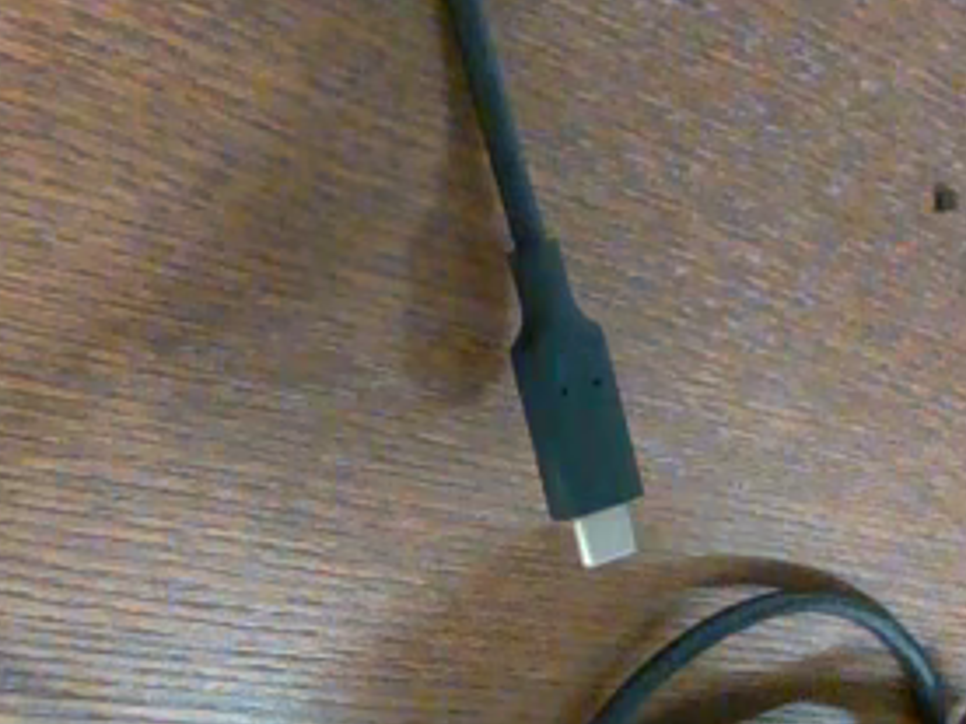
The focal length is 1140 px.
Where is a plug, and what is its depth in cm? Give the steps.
Position in the image: (565, 368)
Edge pixels: (527, 411), (619, 389)
Size in the image = √((619 - 527)² + (411 - 389)²) = 95 px
Real size ≈ 1.3 cm
Distance from the camera = focal length × real size / size in the image = 1140 × 1.3 / 95 = 15.6 cm
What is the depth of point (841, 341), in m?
0.170
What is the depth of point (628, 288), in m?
0.156
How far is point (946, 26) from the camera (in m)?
0.161
